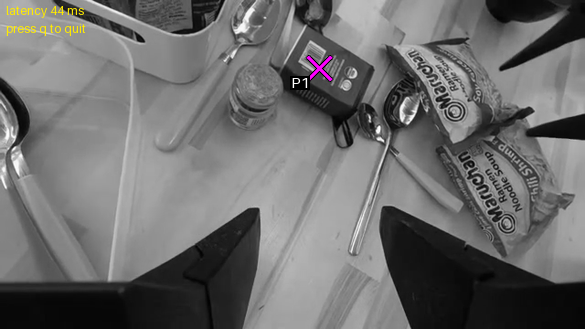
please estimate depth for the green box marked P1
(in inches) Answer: 10.9 inches.
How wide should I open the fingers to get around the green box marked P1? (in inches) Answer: 3.1 inches.
